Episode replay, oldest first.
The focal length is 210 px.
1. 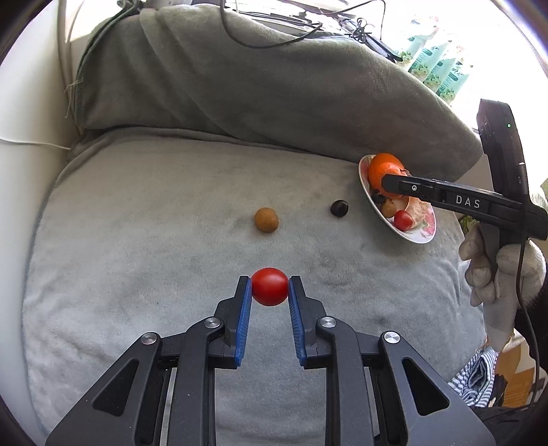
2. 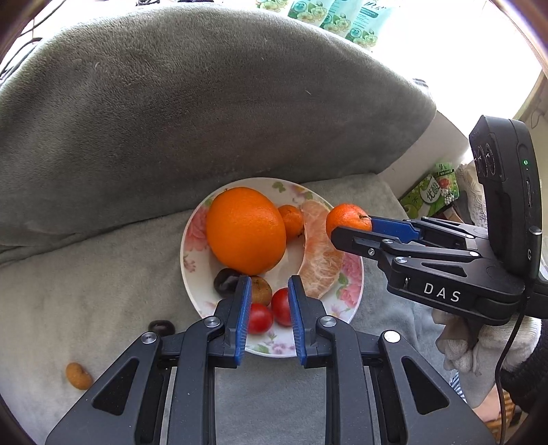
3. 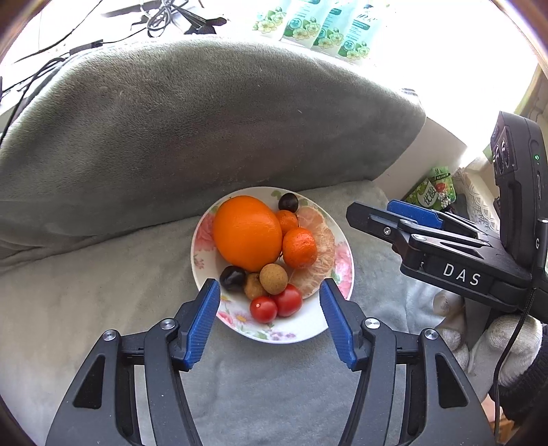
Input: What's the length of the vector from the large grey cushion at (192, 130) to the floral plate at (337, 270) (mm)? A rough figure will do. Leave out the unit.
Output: 211
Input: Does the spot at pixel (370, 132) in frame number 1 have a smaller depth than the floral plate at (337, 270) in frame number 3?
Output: No.
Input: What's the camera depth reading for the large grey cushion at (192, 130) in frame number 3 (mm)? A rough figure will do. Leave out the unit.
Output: 146
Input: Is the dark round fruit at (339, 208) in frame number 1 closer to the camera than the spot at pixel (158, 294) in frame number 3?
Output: No.
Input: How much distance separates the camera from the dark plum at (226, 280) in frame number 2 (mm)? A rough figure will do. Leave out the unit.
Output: 162
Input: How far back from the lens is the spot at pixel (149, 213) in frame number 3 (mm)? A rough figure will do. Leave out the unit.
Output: 204
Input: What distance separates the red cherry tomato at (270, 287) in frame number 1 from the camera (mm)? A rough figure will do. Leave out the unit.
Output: 115
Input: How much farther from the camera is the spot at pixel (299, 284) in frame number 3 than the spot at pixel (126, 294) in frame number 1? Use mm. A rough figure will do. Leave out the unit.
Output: 56
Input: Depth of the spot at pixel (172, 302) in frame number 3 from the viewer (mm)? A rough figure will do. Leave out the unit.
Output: 188
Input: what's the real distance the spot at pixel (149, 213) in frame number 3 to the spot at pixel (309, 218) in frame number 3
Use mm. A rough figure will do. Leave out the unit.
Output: 185
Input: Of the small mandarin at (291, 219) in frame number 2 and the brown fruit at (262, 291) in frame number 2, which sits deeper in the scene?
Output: small mandarin
